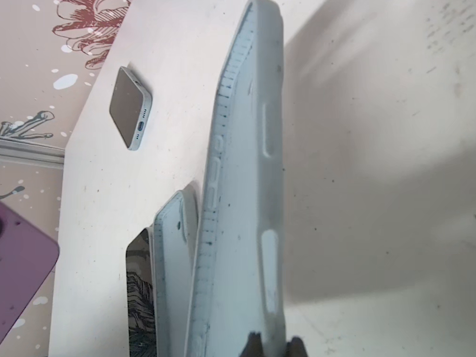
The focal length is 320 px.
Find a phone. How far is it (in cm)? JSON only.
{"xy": [131, 99], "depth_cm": 42.7}
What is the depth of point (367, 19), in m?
0.17
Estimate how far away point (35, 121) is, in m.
0.76
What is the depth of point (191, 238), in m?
0.27
